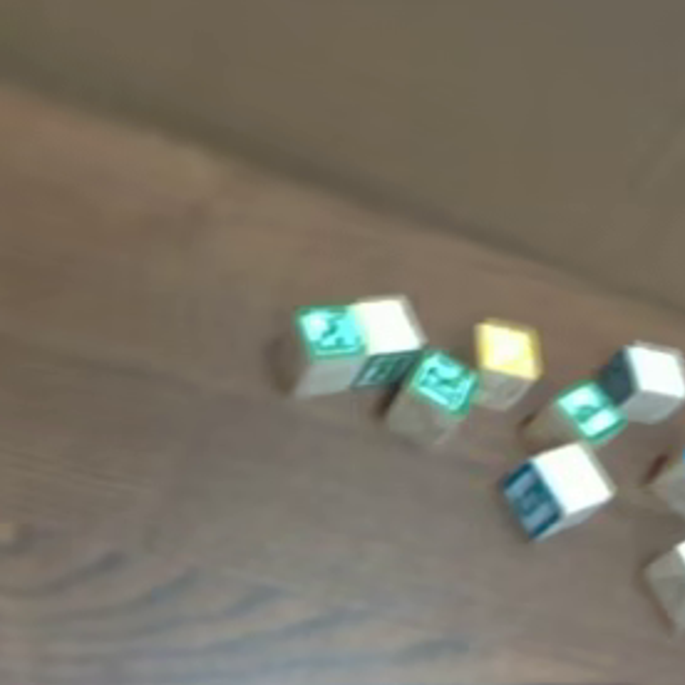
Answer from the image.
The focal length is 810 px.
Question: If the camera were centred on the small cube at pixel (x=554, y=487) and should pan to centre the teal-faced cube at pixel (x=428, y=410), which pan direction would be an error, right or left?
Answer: right

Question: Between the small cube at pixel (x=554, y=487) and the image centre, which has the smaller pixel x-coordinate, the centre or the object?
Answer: the centre

